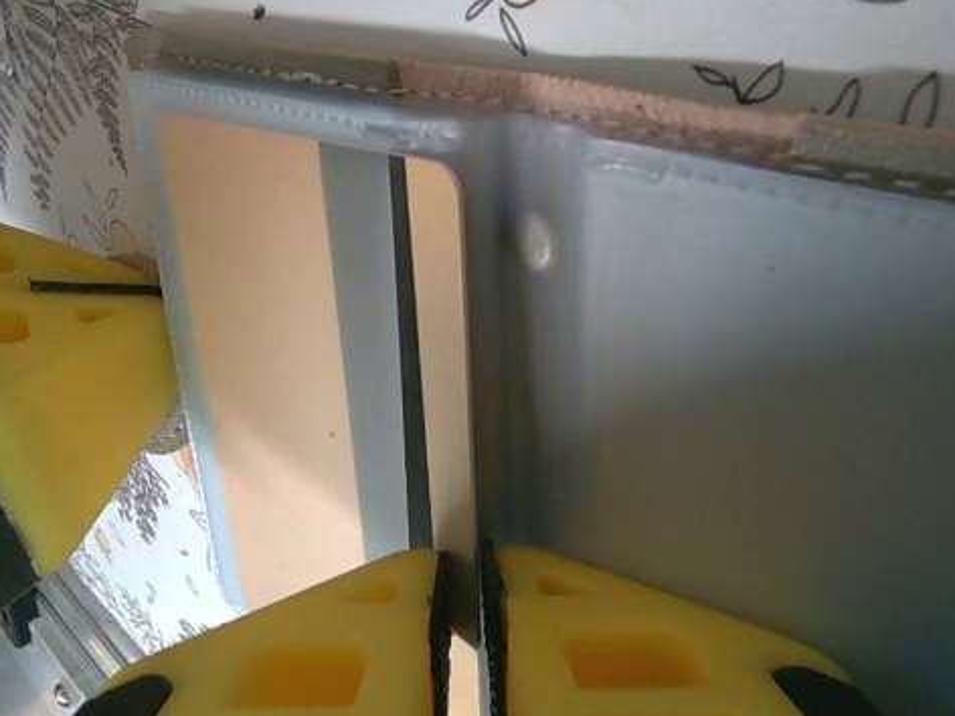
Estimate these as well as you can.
Q: in the tool frame, how should the end effector translate to align with the blue-grey strip at (361,324) in centimetres? Answer in JSON. Positive means right and down. -> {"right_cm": -1.2, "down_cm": -2.8}
how far forward along the approach axis is the blue-grey strip at (361,324) relative to the finger tips
Give it in centimetres. Answer in JSON. -> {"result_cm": 1.2}
